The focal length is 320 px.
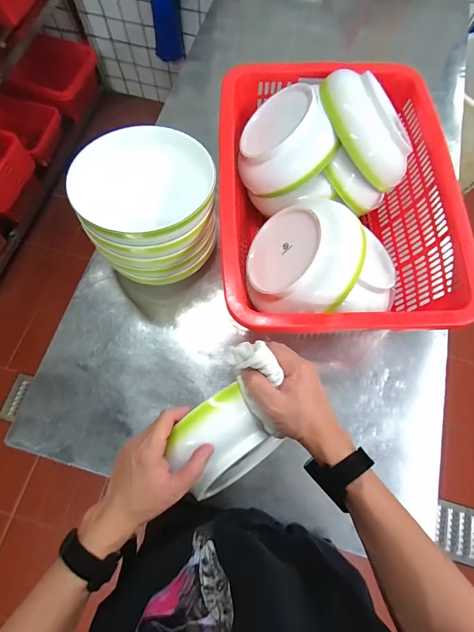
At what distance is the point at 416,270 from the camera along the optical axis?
0.64 m

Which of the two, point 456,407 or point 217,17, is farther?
point 456,407

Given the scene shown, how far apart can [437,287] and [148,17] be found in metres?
1.90

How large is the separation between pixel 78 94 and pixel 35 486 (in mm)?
1827

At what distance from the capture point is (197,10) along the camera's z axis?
1465 mm

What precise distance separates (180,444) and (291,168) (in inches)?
20.36

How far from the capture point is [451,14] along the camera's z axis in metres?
1.21

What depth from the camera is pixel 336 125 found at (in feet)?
1.85

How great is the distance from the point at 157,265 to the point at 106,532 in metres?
0.43

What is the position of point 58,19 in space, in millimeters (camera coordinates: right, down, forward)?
(-876, -1452, 1575)

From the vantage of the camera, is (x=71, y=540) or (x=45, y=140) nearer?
(x=71, y=540)

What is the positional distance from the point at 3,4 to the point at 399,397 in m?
1.94

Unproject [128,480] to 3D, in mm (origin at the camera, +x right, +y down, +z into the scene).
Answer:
(-120, 183, 358)

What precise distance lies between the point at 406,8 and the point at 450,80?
343mm

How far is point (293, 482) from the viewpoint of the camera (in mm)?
586

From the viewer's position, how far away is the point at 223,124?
1.987 feet

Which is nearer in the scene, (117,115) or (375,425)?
(375,425)

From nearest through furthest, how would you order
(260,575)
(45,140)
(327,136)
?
(260,575), (327,136), (45,140)

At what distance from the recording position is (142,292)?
0.72m

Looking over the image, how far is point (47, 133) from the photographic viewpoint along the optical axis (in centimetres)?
157.1

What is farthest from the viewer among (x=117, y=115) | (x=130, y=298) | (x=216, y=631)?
(x=117, y=115)

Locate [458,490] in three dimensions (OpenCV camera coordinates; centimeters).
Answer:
(104.5, 82.3, 151.2)

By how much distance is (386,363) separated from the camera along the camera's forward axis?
660mm
